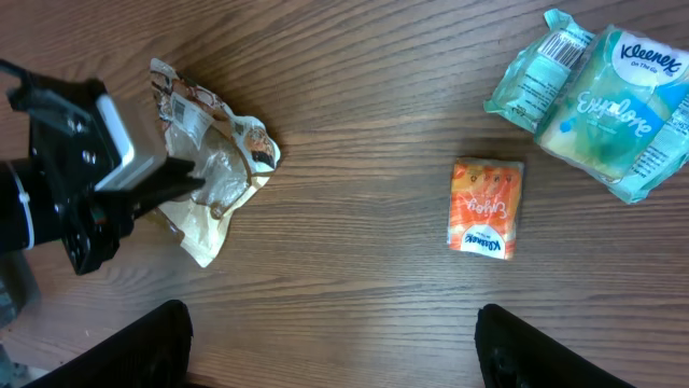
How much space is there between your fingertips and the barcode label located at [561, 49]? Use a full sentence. The separation between the fingertips and the barcode label located at [561, 49] measures 23.2cm.
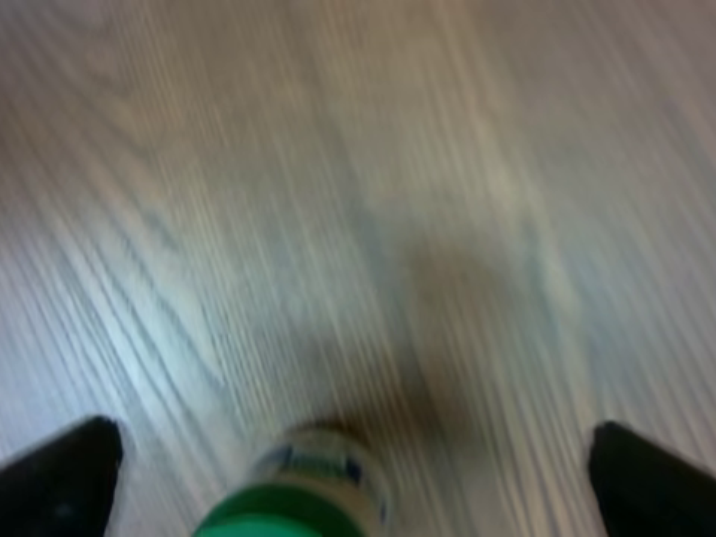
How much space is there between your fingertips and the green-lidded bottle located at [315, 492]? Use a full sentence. The separation between the fingertips and the green-lidded bottle located at [315, 492] measures 7.3cm.
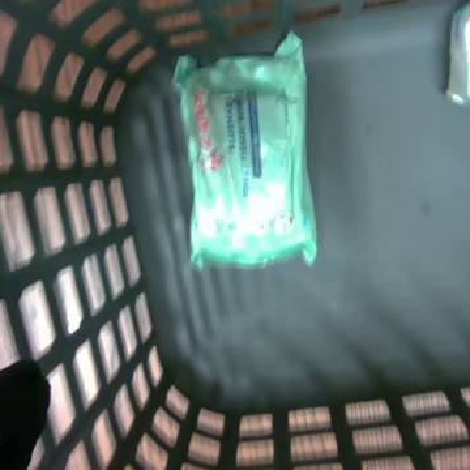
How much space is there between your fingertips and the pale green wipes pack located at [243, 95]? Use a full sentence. The separation between the fingertips and the pale green wipes pack located at [243, 95] measures 17.6cm.
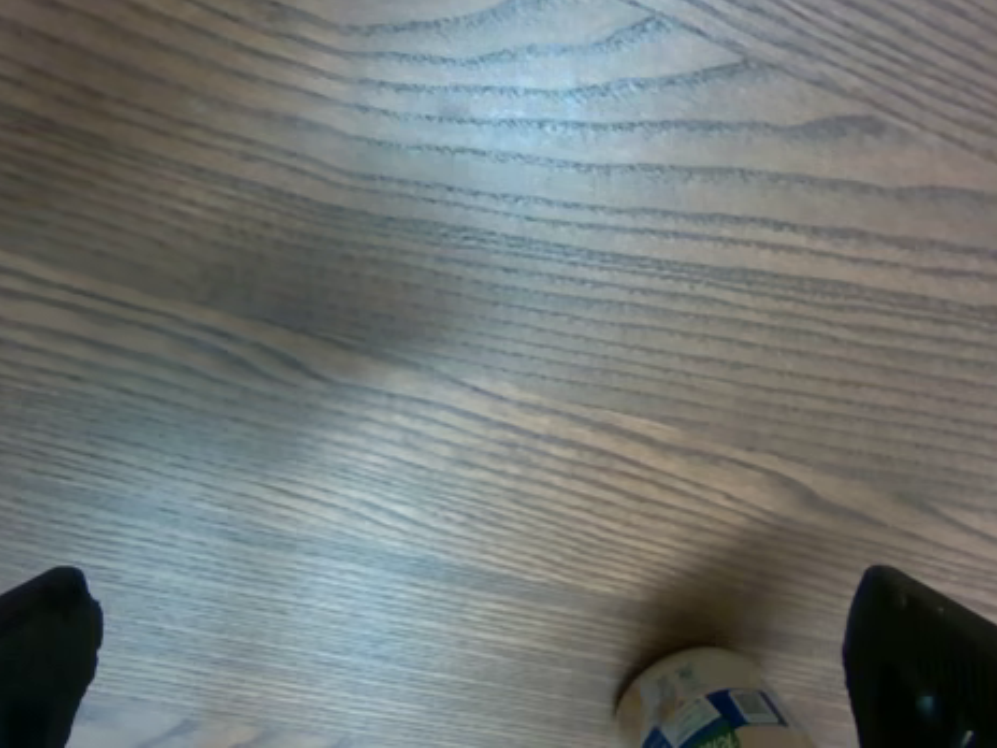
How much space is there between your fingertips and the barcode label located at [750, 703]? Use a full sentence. The separation between the fingertips and the barcode label located at [750, 703] measures 22.1cm.
